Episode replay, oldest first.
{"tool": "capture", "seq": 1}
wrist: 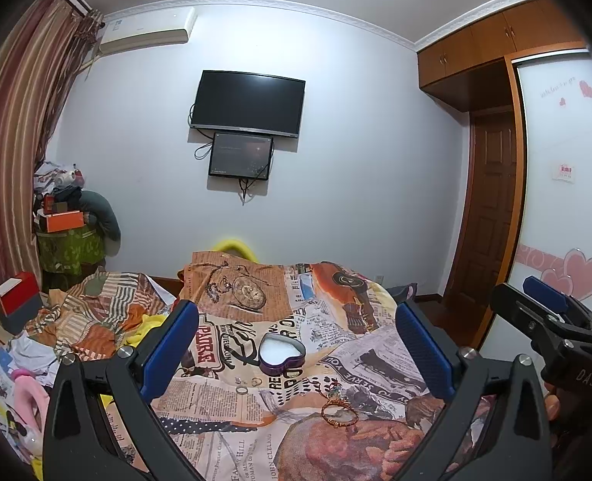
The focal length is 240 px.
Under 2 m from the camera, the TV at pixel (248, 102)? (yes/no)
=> yes
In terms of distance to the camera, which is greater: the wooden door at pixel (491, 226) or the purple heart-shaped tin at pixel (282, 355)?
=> the wooden door
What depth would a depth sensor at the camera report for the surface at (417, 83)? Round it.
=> approximately 1.6 m
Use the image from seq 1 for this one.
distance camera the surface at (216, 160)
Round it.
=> approximately 1.4 m
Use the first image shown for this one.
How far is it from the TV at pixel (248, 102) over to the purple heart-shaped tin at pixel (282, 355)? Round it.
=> approximately 1.5 m
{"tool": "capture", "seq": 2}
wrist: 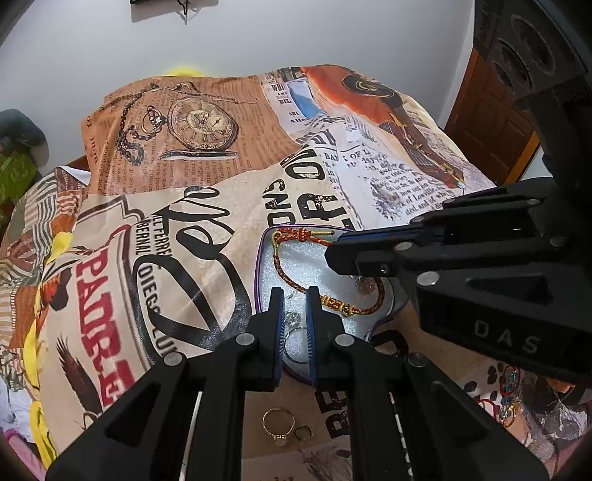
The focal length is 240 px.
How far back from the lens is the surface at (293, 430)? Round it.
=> approximately 0.1 m
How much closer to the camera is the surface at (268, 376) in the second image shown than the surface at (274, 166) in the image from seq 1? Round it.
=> 1.5 m
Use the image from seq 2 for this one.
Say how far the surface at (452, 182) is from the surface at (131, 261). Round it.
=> approximately 0.4 m
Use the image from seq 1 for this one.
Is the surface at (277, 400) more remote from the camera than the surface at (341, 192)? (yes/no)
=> no
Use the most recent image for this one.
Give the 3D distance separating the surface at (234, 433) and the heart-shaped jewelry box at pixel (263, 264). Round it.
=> approximately 0.1 m
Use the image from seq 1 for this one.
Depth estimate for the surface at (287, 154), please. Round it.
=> approximately 1.5 m
